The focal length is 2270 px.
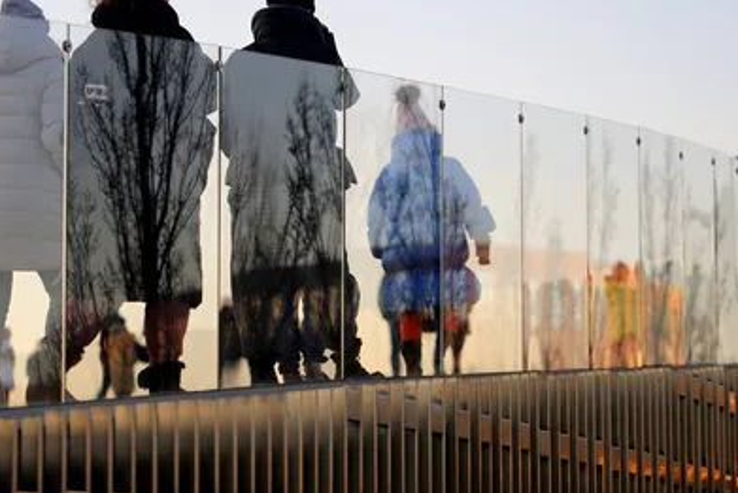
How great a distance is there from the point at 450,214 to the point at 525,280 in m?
1.54

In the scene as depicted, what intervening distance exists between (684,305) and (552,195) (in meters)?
4.02

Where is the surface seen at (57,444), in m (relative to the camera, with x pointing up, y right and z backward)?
(-0.90, -1.41, -10.29)

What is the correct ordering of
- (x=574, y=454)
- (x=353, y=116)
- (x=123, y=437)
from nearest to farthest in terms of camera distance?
(x=123, y=437), (x=353, y=116), (x=574, y=454)

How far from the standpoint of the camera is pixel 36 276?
10.6 metres

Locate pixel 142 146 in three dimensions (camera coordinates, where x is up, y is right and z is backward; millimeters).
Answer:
(500, -1132, -11291)

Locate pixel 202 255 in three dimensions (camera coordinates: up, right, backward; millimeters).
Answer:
(-49, -859, -11708)

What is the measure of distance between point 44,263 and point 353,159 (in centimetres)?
309

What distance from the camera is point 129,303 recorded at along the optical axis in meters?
11.2

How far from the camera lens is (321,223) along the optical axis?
13.0 metres

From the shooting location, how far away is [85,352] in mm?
10841

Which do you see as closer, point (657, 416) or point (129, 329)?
point (129, 329)

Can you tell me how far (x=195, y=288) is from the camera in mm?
11664

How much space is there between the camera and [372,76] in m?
13.5

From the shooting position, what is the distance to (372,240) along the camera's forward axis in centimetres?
1365

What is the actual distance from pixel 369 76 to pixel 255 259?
173 centimetres

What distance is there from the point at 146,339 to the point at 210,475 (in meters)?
0.77

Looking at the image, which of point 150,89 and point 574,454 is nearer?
point 150,89

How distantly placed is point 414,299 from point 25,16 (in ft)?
15.0

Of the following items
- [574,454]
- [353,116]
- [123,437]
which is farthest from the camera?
[574,454]

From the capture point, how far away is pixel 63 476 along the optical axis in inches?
404

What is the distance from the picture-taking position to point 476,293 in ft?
49.9

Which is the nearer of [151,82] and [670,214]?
[151,82]
